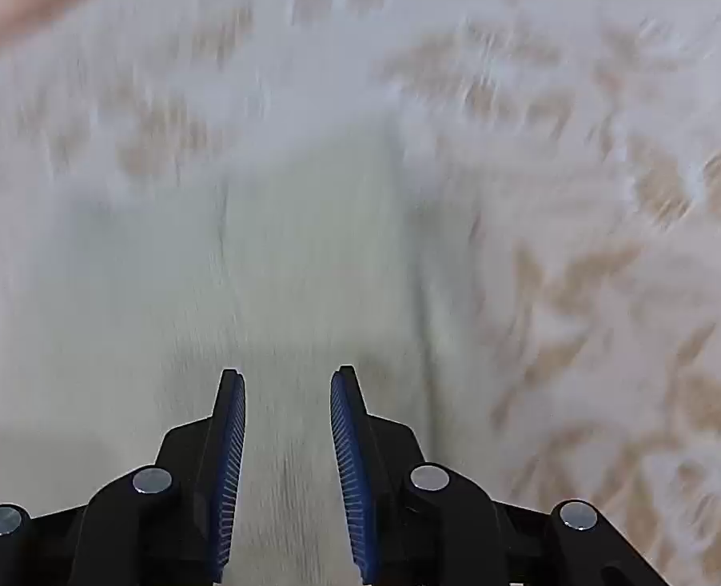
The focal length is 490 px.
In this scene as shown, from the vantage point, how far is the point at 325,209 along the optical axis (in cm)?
30.4

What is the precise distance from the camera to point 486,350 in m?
0.23

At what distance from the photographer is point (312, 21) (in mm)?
428

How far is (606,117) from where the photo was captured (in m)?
0.29

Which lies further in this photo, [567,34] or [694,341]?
[567,34]

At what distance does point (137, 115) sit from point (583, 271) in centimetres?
41.4

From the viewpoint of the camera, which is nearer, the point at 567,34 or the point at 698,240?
the point at 698,240

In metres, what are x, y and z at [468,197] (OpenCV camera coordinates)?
(0.064, -0.055, 0.282)

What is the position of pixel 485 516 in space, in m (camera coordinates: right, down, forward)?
(0.022, 0.036, 0.074)

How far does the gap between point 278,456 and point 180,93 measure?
35.5 centimetres

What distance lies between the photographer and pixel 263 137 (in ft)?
1.17

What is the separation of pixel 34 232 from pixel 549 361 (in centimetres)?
42.7

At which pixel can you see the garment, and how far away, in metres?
[248,271], 0.295 metres

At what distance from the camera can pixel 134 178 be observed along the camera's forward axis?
1.224 feet

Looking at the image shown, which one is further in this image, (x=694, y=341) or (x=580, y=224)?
(x=580, y=224)

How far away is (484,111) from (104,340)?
29.8cm

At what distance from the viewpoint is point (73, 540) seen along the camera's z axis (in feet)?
0.21

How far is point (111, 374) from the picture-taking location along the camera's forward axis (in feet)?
0.92
